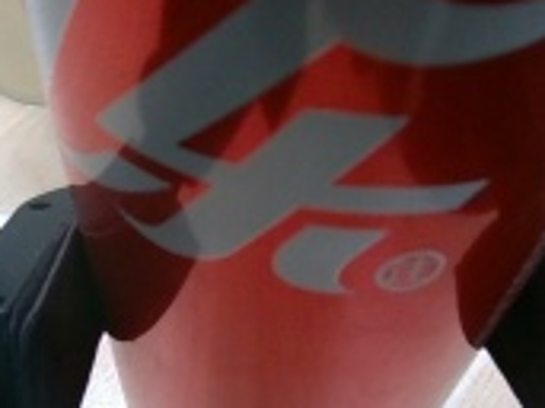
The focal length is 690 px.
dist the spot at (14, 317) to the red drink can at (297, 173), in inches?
Around 1.4 in.
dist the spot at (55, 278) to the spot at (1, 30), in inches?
Around 6.4 in.
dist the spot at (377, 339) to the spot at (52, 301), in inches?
Around 1.4 in.
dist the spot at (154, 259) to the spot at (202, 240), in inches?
Around 0.3 in.
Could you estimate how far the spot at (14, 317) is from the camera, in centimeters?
About 6.9 cm.
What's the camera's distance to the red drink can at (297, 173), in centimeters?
Somewhere near 5.4 cm.
